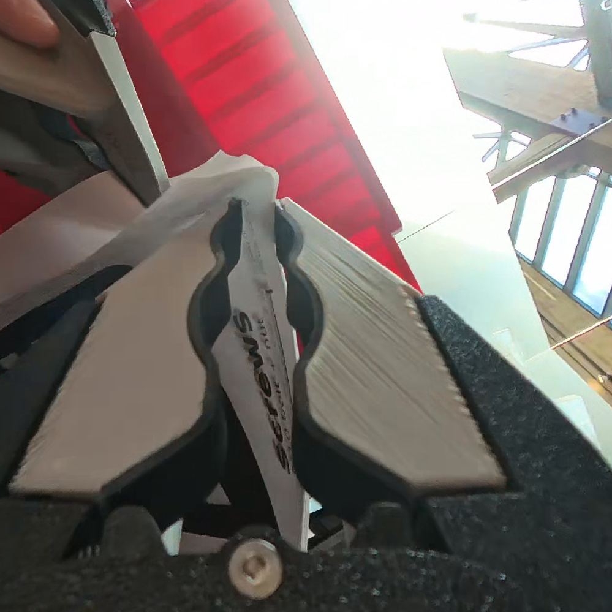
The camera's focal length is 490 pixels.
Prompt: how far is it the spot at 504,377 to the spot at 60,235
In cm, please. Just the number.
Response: 11.7

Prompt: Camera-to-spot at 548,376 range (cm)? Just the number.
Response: 237.0

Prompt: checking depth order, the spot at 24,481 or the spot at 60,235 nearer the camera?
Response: spot at 24,481

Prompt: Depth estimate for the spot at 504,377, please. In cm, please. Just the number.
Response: 8.5

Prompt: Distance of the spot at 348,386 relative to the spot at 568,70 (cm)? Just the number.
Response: 456.1

